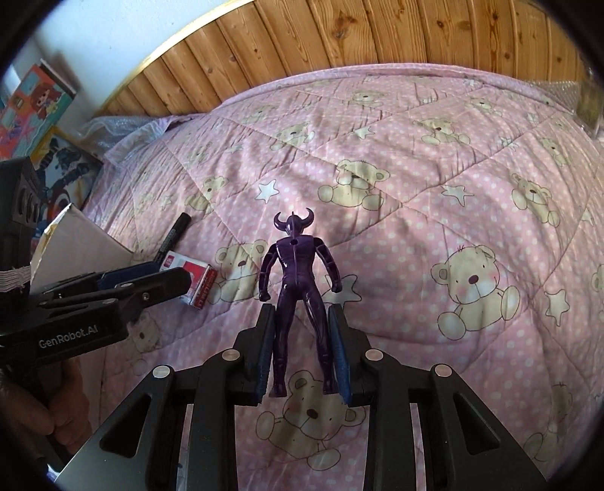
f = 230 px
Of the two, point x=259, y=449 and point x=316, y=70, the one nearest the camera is point x=259, y=449.
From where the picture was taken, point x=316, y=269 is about 16.3 cm away.
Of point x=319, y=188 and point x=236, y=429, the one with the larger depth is point x=319, y=188.
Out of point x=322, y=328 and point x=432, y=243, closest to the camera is point x=322, y=328.
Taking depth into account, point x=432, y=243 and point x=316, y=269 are 8.4 cm apart.
